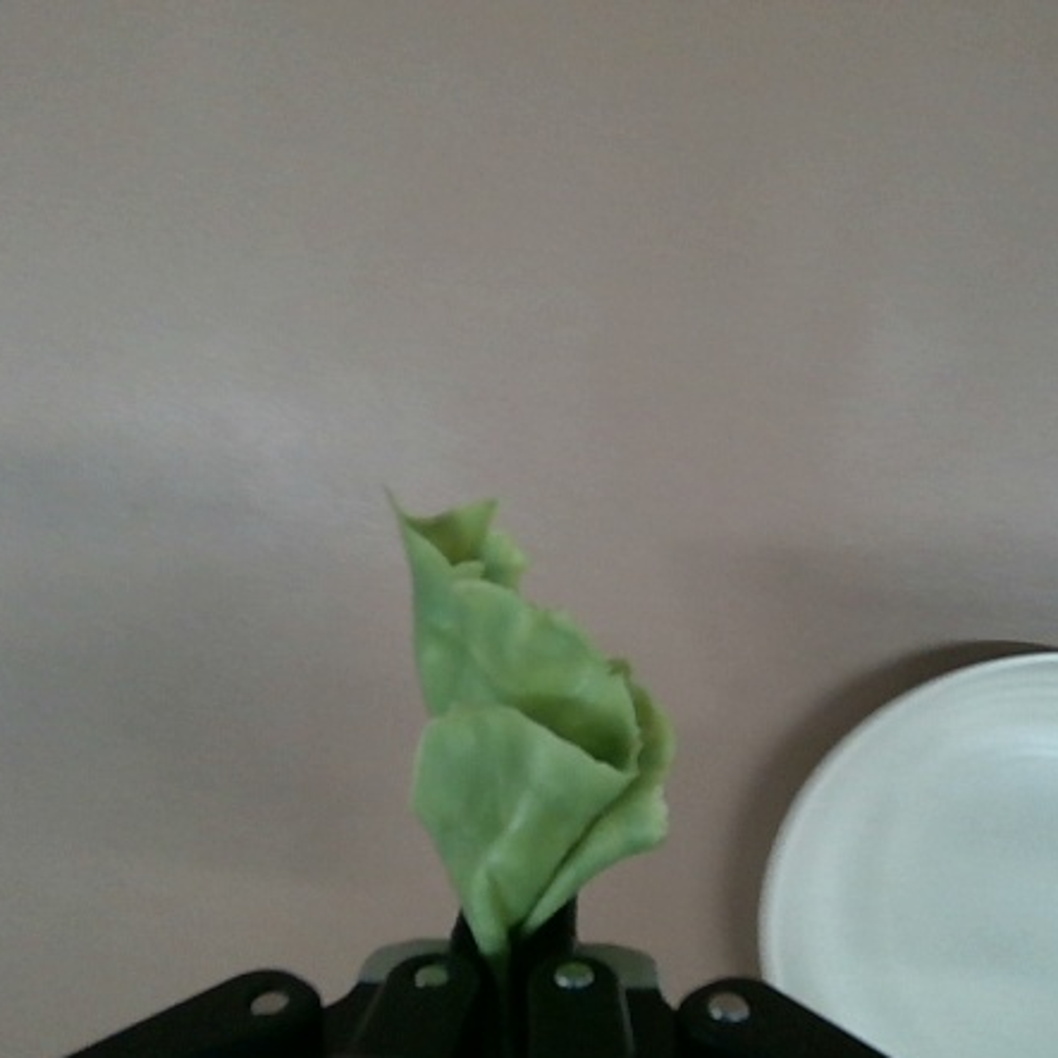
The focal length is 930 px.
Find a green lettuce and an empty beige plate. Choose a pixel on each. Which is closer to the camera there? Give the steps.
Green lettuce: pixel (524, 743), depth ≈ 13.4 cm
Empty beige plate: pixel (1054, 887), depth ≈ 33.6 cm
Comparison: 13.4 < 33.6
Answer: green lettuce
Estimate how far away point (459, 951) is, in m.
0.13
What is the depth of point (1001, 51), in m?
0.32
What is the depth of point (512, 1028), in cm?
12.4
